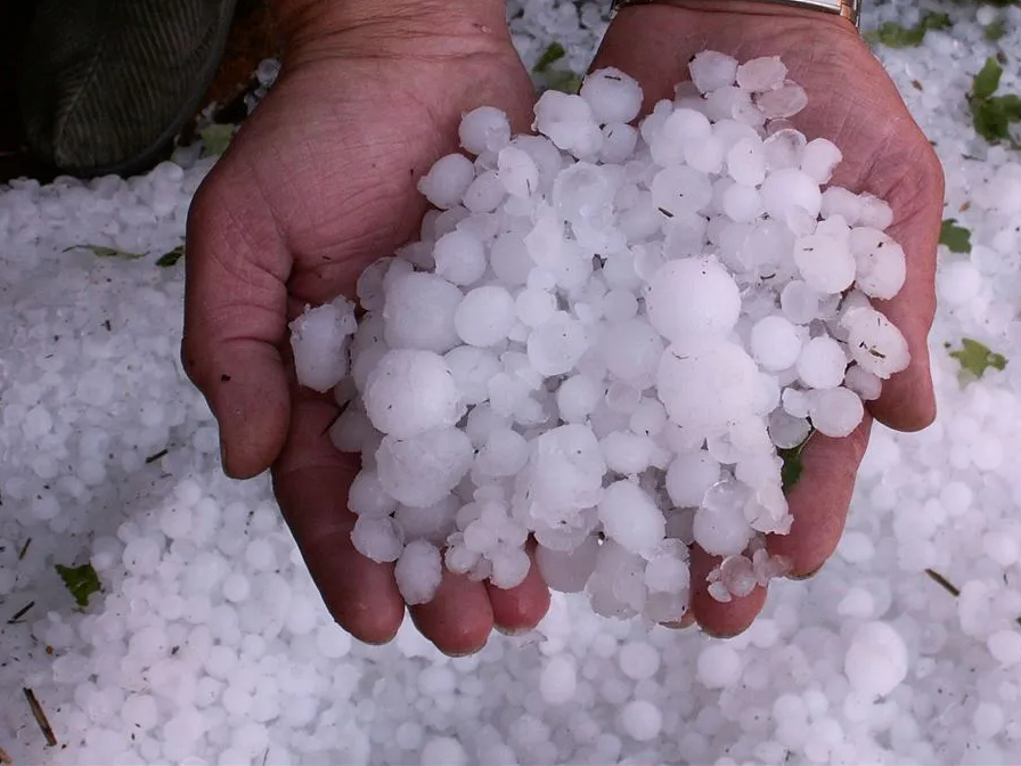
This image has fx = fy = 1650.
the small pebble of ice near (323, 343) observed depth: 41.8 cm.
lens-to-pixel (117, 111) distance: 56.4 cm.
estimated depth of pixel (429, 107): 45.2 cm.
